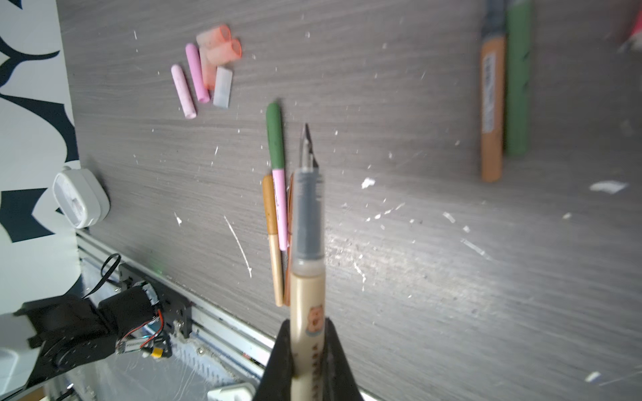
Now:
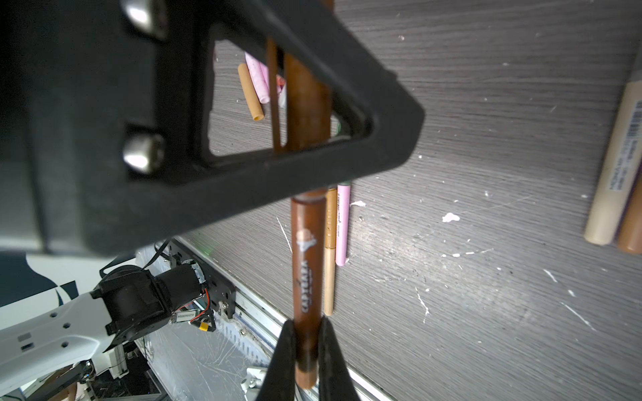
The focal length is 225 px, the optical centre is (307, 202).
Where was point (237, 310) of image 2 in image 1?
[194, 327]
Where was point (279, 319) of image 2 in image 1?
[237, 326]
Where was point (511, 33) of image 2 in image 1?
[384, 22]
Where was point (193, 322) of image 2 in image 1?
[143, 348]
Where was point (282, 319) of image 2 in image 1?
[240, 325]
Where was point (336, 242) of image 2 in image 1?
[277, 226]
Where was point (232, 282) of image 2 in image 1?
[187, 297]
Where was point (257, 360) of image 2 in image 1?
[218, 380]
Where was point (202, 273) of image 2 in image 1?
[154, 293]
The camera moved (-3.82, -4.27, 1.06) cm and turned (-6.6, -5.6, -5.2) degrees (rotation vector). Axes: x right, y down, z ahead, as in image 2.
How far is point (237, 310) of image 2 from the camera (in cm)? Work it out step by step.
Match in image 1: (194, 327)
Lens distortion: small, but non-square pixels can throw off triangulation
Depth ≈ 37.7 cm
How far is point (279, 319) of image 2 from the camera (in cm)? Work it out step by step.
Match in image 1: (237, 326)
Lens distortion: small, but non-square pixels can throw off triangulation
Depth ≈ 31.7 cm
